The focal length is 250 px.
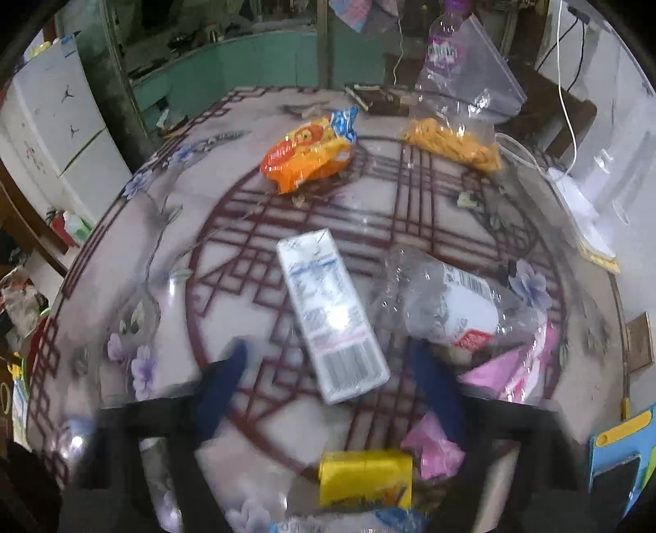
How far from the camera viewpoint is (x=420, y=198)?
276mm

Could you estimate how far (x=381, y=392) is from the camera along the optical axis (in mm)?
175

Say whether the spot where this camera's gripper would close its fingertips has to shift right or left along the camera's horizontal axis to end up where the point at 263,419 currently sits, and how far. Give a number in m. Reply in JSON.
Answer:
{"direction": "left", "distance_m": 0.051}

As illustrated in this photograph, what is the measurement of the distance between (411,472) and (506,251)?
252 millimetres

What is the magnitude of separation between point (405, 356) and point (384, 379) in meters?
0.054

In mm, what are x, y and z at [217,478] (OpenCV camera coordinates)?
(-87, 159, 136)

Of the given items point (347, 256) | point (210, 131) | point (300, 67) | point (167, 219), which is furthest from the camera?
point (300, 67)

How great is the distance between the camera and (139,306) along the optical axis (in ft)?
0.676

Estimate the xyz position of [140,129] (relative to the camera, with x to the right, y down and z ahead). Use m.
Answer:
(-1.272, -0.993, 1.120)

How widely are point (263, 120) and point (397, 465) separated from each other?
498mm

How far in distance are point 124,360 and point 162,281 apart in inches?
3.69

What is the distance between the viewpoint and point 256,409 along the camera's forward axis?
16.8cm

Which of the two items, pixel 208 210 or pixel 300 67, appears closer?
pixel 208 210

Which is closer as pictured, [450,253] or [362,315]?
[362,315]

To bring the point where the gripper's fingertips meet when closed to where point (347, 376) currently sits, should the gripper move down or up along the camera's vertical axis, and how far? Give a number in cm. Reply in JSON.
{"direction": "down", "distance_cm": 2.3}

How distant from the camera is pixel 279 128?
14.13 inches

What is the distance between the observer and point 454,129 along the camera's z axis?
0.957ft

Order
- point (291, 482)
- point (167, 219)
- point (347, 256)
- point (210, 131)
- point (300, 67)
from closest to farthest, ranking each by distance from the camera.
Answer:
1. point (291, 482)
2. point (347, 256)
3. point (167, 219)
4. point (210, 131)
5. point (300, 67)

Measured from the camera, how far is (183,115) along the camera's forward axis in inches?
55.50

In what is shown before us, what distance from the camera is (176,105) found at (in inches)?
58.38

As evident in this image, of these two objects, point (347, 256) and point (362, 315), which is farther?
point (347, 256)

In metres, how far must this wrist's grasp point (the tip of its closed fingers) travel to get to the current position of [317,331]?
0.029

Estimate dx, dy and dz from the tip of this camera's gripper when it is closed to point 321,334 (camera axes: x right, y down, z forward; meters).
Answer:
(-0.006, 0.000, 0.027)

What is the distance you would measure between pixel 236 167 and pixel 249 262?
165mm

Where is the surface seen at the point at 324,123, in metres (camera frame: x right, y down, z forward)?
(-0.004, -0.170, 0.244)

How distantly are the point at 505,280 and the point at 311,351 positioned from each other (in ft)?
0.711

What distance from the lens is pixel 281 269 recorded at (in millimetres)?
228
